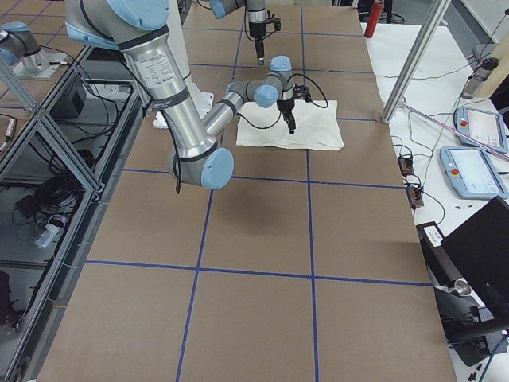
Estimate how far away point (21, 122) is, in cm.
146.4
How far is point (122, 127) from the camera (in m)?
2.466
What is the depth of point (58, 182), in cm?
206.0
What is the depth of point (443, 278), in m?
1.073
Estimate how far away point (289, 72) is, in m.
1.052
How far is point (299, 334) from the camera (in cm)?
90.5
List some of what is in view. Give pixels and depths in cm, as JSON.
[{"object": "aluminium side frame", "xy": [64, 157], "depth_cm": 177.8}, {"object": "red cylinder bottle", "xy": [375, 13], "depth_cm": 196.4}, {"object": "white hook reacher stick", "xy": [404, 103], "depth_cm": 167.4}, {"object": "aluminium frame post", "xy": [418, 54], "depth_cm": 113.2}]
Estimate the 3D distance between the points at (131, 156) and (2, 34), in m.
0.937
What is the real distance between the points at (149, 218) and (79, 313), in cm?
37.8
